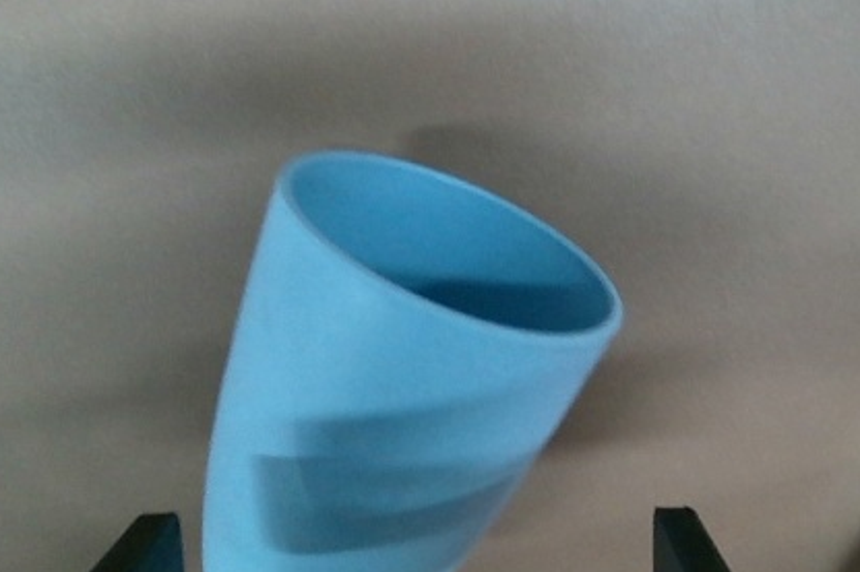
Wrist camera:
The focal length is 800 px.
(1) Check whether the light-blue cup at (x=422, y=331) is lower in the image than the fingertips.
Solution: no
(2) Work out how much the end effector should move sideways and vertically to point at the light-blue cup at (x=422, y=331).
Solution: 2 millimeters to the right, 45 millimeters up
